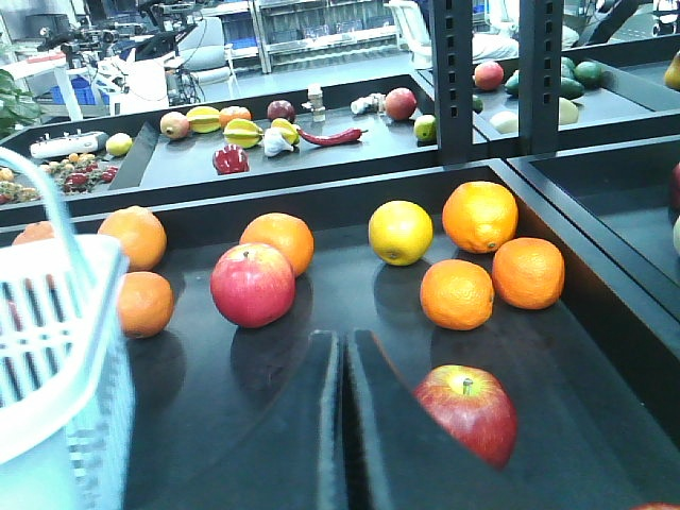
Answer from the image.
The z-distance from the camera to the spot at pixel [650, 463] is 387 mm.
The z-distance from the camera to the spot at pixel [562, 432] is 423 mm.
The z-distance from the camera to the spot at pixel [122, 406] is 439 mm.
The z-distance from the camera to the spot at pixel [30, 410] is 229 mm.
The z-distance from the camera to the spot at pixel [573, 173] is 795 mm.
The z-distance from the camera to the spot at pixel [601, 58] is 1522 mm.
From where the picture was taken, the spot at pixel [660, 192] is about 787 mm away.
